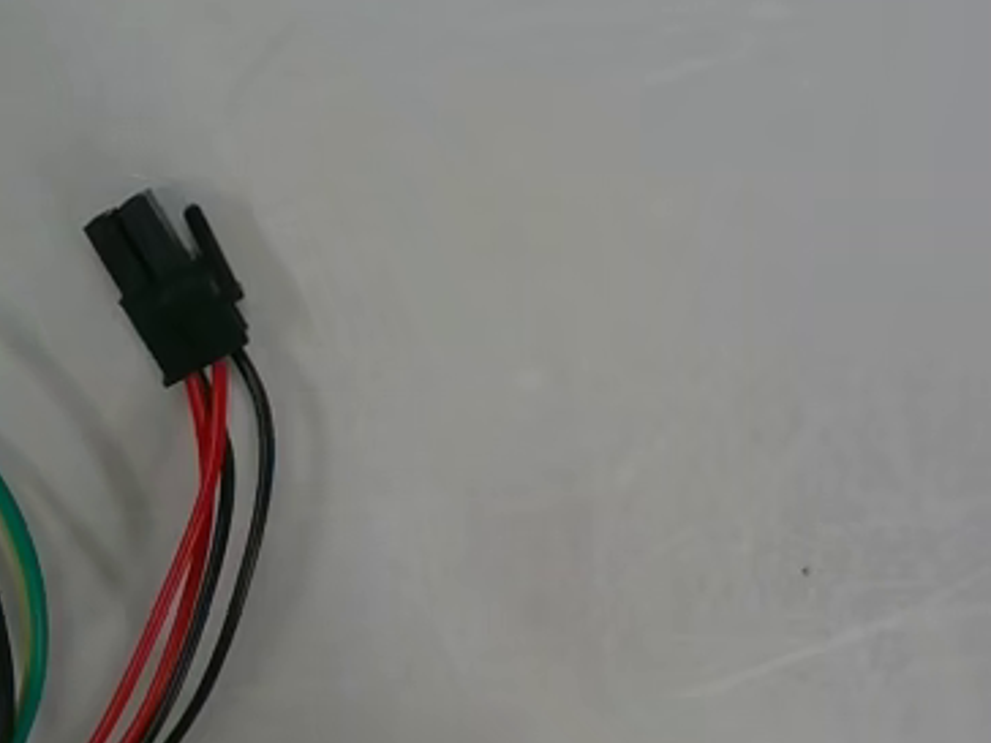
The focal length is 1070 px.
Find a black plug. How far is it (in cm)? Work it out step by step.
Position in the image: (170, 287)
Edges: (131, 197), (214, 363)
Apparent size = √((214 − 131)² + (363 − 197)²) = 186 px
True size ≈ 2.7 cm
Distance from the camera = focal length × true size / apparent size = 1070 × 2.7 / 186 = 15.5 cm
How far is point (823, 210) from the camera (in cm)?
17.6
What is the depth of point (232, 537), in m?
0.19
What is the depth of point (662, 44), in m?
0.16
